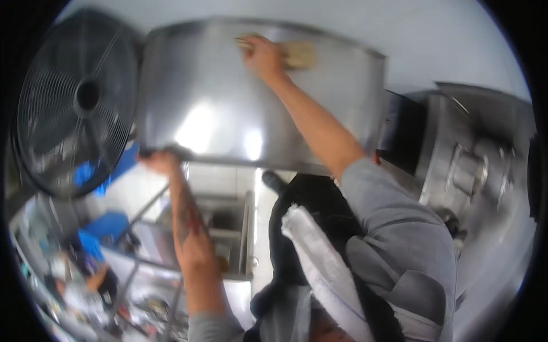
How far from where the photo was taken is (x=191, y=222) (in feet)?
1.120

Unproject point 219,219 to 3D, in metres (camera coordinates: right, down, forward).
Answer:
(-0.408, 0.356, 1.232)

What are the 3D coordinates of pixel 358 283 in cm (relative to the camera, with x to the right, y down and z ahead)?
(9.4, 12.3, 14.8)

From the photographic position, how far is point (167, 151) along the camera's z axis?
1.276 ft

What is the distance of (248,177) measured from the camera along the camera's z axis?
1.366 m

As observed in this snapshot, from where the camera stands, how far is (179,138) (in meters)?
0.477

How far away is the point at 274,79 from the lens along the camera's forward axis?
0.366 meters

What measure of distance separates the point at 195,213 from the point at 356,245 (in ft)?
1.099

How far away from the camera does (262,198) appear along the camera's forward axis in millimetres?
3535

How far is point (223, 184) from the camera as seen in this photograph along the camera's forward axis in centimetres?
126.6

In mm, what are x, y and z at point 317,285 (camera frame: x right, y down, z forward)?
(51, 133, 169)

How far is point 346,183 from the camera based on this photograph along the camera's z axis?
29.1 cm

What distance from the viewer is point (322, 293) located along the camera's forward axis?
15.7 cm
